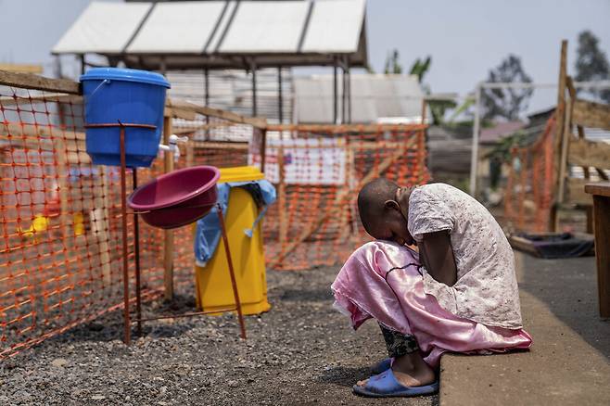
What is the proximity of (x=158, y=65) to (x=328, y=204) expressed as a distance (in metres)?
7.10

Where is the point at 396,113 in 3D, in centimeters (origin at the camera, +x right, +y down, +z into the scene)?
(266, -261, 1986)

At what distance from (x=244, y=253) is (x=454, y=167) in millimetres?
18714

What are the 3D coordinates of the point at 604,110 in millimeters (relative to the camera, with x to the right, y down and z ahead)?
(3451, -1061, 7844)

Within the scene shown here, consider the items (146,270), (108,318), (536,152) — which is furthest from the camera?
(536,152)

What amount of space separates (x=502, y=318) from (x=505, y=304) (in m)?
0.07

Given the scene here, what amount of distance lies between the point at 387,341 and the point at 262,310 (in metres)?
2.64

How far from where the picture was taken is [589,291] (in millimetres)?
5133

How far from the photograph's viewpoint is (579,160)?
820 centimetres

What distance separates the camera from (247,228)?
552cm

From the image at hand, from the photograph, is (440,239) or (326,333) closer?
(440,239)

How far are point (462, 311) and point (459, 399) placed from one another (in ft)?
1.73

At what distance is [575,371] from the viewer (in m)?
2.89

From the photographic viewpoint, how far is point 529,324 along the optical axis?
3846 millimetres

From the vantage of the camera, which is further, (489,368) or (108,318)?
(108,318)

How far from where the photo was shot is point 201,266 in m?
5.46

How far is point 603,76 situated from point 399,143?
2125 inches

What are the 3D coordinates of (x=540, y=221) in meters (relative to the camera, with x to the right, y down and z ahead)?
(4.60, 0.35, 13.34)

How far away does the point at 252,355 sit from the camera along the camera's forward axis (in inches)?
173

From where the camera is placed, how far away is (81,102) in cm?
494

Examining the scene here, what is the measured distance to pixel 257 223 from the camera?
18.6 feet

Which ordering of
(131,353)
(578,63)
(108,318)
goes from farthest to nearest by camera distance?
(578,63) > (108,318) > (131,353)

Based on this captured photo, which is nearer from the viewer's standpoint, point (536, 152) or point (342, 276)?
point (342, 276)
